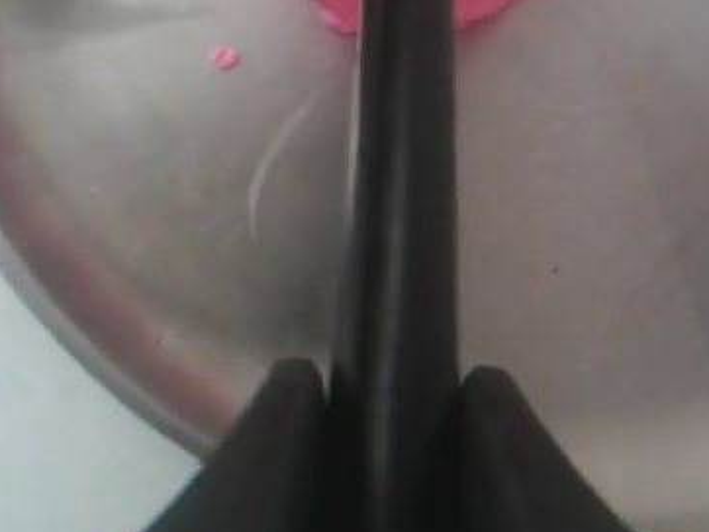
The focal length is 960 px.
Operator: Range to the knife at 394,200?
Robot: 12.3 centimetres
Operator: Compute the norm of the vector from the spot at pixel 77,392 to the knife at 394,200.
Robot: 10.2 centimetres
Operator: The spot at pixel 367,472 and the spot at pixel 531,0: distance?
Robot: 13.9 centimetres
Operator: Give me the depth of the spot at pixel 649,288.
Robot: 20.6 centimetres
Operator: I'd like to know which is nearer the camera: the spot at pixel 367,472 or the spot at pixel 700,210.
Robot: the spot at pixel 367,472
